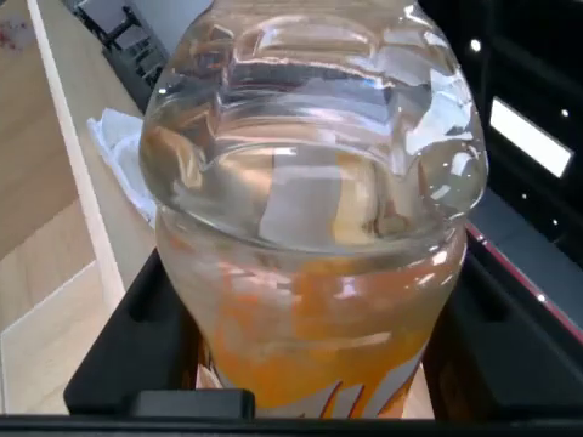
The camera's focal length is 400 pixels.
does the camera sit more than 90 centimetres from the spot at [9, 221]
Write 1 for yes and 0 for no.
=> 1
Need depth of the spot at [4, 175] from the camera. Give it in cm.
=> 111.8 centimetres
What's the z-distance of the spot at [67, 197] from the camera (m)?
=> 1.261 metres
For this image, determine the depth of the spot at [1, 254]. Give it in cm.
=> 129.2 centimetres
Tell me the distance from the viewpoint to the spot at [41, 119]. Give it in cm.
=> 106.6 centimetres
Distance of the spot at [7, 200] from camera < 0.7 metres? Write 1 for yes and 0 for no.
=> 0
